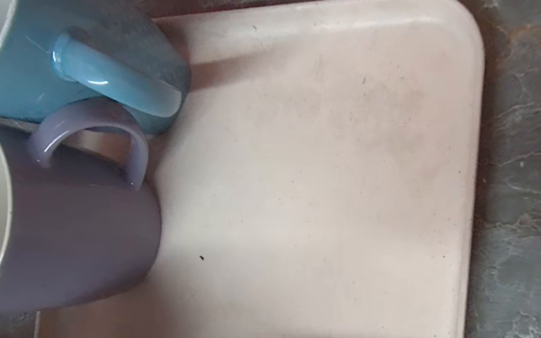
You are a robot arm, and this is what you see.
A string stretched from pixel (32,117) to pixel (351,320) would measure 172 mm.
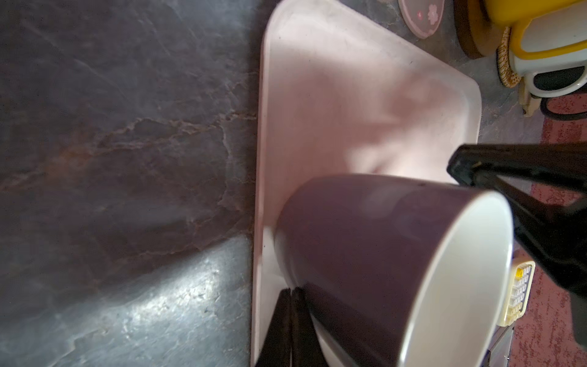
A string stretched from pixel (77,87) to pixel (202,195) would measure 62 mm.
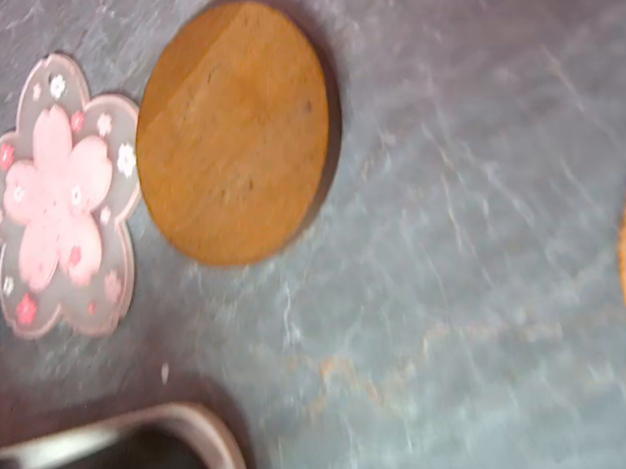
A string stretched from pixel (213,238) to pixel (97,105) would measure 112 mm.
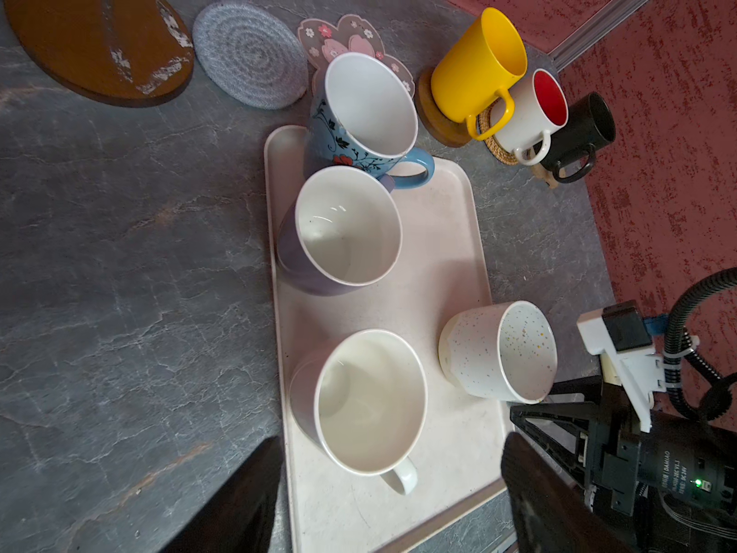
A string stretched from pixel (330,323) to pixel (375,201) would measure 116 mm.
